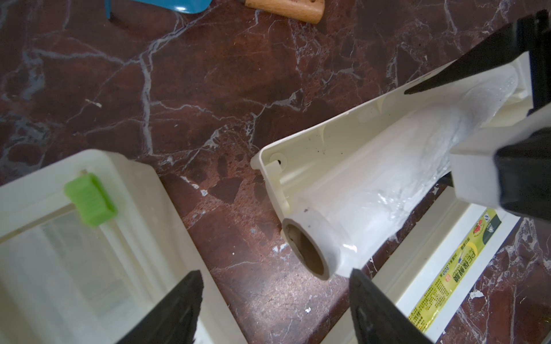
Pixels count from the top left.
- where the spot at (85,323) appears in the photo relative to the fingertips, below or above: Below.
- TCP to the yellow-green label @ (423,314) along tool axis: 5.7 cm.
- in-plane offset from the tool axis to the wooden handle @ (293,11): Right by 1.9 cm, then up by 13.4 cm.
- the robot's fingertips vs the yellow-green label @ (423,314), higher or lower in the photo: Higher.
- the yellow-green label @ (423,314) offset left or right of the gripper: Right by 15.9 cm.
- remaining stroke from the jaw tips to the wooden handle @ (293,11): 17.6 cm.
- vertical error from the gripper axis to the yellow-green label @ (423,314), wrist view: Down by 13.4 cm.
